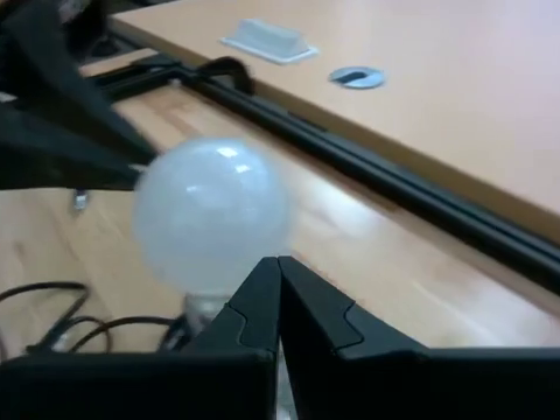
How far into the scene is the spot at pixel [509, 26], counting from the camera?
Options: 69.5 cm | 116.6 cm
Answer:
69.5 cm
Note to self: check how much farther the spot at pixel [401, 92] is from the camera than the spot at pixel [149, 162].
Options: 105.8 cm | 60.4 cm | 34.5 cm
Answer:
34.5 cm
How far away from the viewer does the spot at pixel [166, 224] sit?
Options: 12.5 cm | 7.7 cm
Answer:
12.5 cm
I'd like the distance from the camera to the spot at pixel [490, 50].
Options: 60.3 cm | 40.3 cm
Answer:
60.3 cm
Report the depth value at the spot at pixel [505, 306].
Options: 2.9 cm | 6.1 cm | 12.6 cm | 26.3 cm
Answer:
26.3 cm
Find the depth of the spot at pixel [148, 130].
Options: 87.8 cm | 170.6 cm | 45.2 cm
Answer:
45.2 cm
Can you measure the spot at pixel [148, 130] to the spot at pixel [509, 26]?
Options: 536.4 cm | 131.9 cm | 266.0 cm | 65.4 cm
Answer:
65.4 cm
